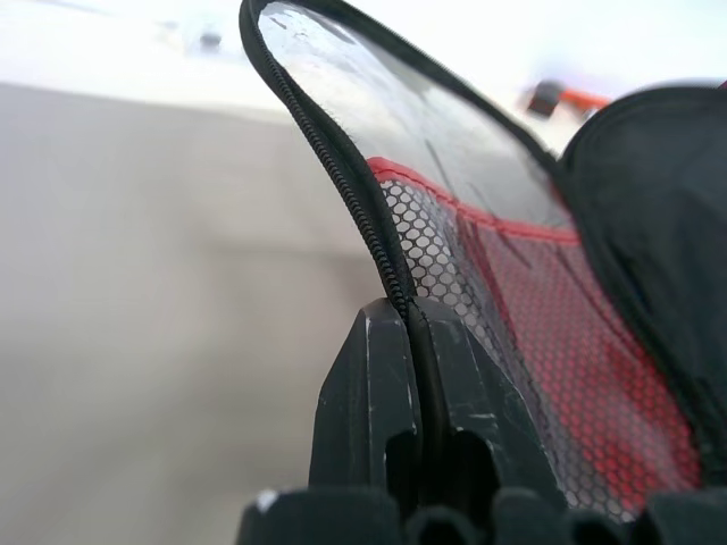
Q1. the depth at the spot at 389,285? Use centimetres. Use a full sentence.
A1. The estimated depth of the spot at 389,285 from the camera is 9.3 centimeters.

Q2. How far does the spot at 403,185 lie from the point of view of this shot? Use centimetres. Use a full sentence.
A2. From the viewpoint of this photo, the spot at 403,185 is 11.2 centimeters away.

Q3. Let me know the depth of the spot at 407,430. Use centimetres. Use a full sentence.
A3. Seen from the camera, the spot at 407,430 lies at a depth of 6.1 centimeters.

